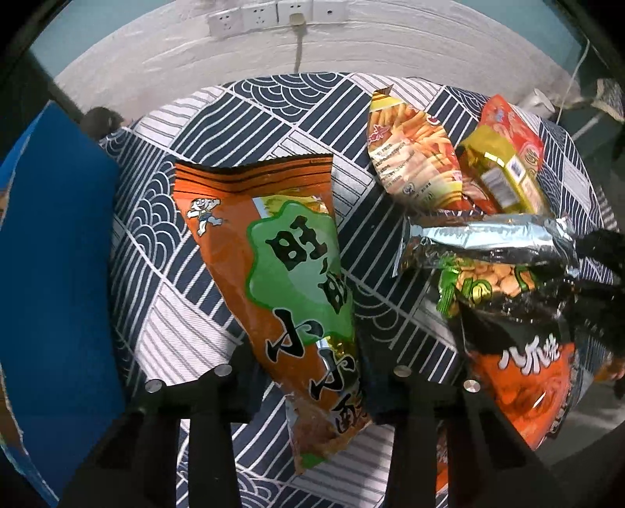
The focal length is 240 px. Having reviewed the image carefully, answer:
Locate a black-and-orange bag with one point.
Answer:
(524, 364)

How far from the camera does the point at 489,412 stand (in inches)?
1.92

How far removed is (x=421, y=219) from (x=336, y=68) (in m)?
0.685

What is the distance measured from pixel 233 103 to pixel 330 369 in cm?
19.7

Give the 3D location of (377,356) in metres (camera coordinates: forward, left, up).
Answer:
(0.087, -0.026, -0.036)

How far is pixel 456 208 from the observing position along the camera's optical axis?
10.7 cm

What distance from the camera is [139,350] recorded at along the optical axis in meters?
0.131

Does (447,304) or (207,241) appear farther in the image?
(447,304)

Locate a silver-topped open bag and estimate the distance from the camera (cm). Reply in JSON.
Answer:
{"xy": [488, 235], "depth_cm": 10.9}

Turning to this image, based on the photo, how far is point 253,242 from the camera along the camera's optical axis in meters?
0.083

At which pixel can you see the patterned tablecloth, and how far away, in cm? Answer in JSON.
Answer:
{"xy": [188, 313], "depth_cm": 12.7}

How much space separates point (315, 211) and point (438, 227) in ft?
0.264

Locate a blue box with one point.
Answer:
(50, 254)

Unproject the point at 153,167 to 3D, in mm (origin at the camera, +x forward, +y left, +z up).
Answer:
(150, 125, 76)

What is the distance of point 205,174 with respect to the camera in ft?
0.289

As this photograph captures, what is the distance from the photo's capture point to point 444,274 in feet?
0.450

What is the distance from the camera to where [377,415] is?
2.51 inches

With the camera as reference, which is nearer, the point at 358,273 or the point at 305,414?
the point at 305,414

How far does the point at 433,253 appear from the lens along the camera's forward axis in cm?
13.2

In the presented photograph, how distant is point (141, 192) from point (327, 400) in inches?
7.50

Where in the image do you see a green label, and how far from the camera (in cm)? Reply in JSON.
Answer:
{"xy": [281, 254], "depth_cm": 8.4}

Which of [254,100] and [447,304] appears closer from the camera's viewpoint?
[447,304]
